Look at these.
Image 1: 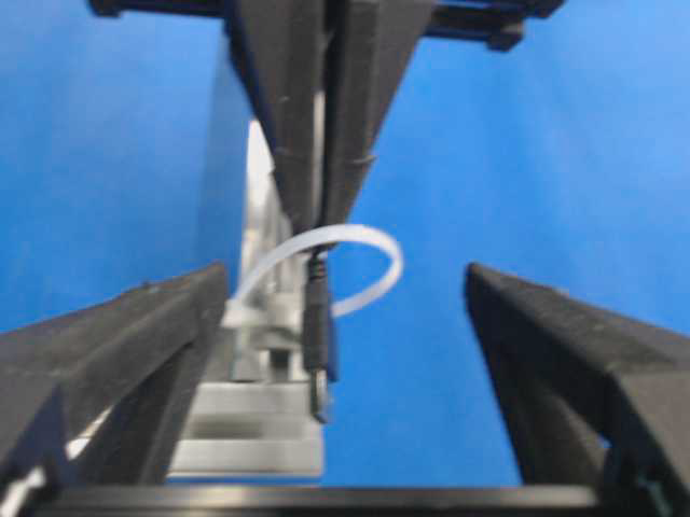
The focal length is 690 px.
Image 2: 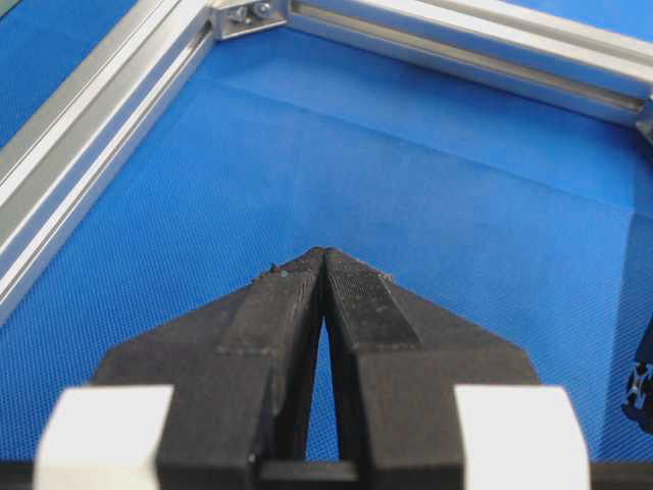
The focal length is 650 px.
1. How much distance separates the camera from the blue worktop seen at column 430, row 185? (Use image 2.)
28.0 centimeters
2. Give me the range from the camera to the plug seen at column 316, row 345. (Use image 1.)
17.7 centimeters
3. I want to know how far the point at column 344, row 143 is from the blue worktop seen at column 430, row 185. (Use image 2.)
4.3 centimeters
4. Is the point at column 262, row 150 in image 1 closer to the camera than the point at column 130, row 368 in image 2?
no
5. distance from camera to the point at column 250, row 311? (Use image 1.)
21.9 centimeters
